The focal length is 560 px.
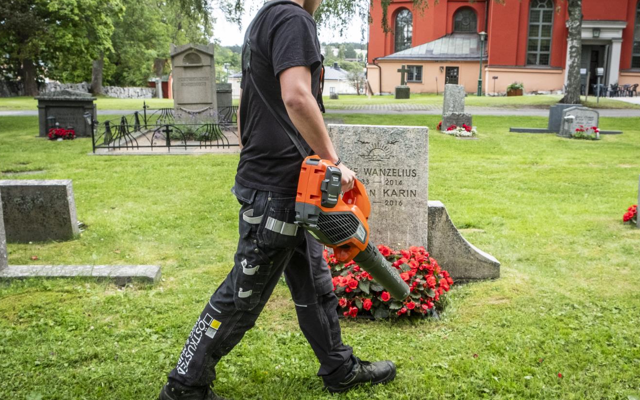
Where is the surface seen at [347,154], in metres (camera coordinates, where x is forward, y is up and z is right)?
(4.83, 0.40, 0.24)

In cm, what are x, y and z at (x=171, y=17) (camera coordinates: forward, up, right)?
(4345, 1417, -1151)

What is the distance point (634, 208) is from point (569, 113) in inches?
421

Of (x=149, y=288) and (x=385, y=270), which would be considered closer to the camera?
(x=385, y=270)

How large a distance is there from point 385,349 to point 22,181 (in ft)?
15.7

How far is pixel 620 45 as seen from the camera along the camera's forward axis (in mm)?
36898

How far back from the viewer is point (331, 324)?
3106mm

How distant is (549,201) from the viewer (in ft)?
28.5

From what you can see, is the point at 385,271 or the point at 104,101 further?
the point at 104,101

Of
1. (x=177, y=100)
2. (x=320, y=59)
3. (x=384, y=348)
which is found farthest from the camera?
(x=177, y=100)

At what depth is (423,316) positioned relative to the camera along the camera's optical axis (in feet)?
14.1

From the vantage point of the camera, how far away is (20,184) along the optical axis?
6297 millimetres

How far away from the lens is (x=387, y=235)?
491cm

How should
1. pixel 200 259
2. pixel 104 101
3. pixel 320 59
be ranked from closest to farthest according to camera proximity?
pixel 320 59 < pixel 200 259 < pixel 104 101

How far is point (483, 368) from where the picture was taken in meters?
3.50

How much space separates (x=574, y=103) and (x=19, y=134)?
2078 cm

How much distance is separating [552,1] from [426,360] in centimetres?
4008

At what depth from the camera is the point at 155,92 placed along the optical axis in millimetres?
55713

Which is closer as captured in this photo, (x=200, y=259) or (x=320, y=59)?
(x=320, y=59)

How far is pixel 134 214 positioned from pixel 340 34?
492 inches

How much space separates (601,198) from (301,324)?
7370 millimetres

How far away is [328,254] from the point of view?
4.68 metres

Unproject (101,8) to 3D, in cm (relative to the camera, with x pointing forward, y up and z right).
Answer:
(2892, 983, -1122)
